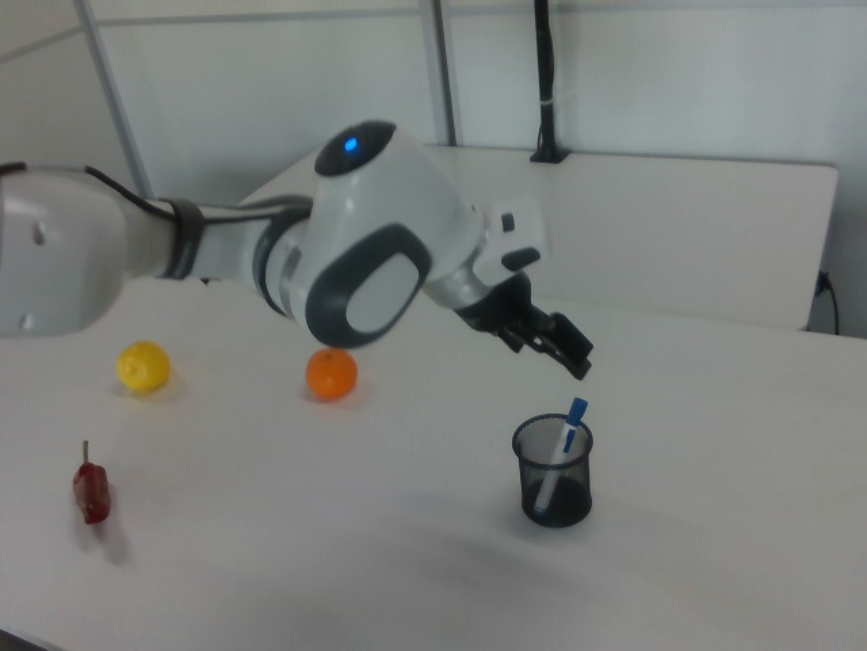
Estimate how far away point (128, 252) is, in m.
0.546
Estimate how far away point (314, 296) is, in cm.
62.0
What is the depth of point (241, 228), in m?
0.689
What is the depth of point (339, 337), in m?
0.639
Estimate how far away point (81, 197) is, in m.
0.514
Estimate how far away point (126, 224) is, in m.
0.551
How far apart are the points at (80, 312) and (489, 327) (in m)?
0.366
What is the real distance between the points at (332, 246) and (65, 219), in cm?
19.2
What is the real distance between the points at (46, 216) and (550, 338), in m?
0.429
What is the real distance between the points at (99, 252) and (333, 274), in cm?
17.1
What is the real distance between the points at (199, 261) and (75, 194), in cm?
16.4
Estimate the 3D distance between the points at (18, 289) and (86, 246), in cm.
4.6
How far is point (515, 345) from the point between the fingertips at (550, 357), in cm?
4.4
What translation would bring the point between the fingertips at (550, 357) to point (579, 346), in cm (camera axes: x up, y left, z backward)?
1.3, -1.5, 8.2
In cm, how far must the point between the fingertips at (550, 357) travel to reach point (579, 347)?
8.5
